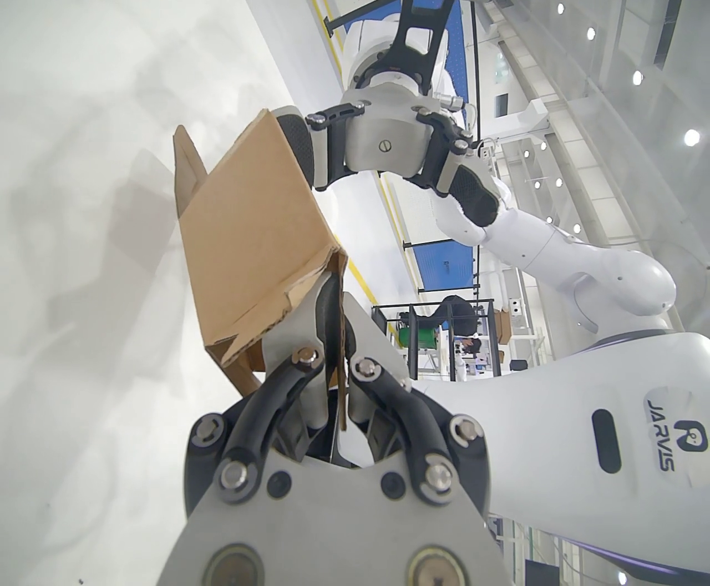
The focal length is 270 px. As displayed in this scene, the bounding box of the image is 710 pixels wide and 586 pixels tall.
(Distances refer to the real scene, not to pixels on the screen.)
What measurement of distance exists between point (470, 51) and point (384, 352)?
338.0 cm

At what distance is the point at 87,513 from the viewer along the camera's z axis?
159mm

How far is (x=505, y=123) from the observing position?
470.7 cm

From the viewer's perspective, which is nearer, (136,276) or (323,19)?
(136,276)

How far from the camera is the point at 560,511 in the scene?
29.6cm

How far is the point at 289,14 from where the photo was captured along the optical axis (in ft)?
5.382

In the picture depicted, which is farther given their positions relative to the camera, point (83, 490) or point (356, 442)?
point (356, 442)

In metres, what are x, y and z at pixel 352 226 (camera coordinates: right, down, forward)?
(0.116, -0.632, 2.357)

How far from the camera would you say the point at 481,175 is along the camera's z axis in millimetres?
150

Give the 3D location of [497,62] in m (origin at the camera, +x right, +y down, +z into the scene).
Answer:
(2.934, -4.356, 4.599)

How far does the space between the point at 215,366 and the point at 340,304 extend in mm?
220

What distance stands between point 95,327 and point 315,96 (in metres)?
2.240

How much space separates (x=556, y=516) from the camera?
0.983ft

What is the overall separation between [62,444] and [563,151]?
6.468m

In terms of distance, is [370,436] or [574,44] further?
[574,44]

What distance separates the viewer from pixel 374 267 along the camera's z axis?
284.3cm

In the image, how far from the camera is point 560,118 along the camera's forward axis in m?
4.280
